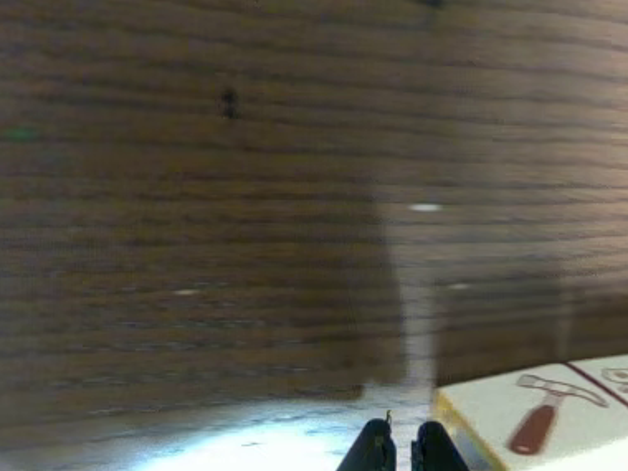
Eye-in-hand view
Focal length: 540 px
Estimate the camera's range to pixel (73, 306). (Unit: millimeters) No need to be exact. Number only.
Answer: 90
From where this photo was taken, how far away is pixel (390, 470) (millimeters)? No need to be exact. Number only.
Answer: 79
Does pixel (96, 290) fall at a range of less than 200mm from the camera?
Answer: yep
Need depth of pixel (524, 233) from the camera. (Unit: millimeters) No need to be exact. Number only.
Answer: 103
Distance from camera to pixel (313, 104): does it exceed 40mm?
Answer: yep
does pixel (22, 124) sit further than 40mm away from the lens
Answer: yep
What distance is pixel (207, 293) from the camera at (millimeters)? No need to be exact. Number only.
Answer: 94
